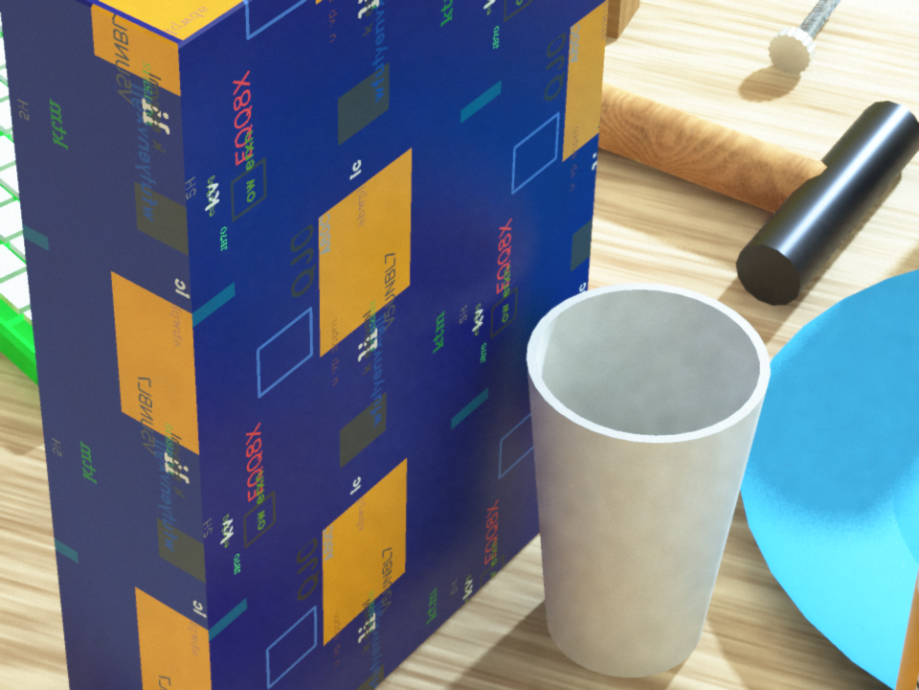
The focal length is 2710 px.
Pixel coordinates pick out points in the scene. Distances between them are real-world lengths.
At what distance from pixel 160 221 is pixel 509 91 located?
0.140 m

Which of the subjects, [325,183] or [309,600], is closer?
[325,183]

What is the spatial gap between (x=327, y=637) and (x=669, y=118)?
323 millimetres

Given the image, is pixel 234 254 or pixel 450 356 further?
pixel 450 356

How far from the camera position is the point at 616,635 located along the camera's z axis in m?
0.856

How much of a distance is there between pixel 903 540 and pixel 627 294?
0.147m

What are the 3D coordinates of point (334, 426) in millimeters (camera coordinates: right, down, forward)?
(-36, 23, 770)

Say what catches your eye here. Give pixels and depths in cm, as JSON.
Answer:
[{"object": "cup", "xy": [635, 491], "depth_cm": 80.5}]

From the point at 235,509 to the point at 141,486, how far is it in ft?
0.087

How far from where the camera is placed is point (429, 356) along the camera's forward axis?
0.799m

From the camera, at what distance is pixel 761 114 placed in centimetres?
110.9

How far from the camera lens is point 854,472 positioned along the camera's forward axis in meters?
0.935

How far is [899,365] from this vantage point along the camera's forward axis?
0.976 m

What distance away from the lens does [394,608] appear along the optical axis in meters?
0.851

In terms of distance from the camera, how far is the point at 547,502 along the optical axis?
2.744 ft

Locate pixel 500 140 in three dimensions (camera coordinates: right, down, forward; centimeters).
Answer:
(1.2, -5.9, 78.0)

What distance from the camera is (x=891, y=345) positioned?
982 mm

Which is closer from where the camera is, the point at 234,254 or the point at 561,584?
the point at 234,254
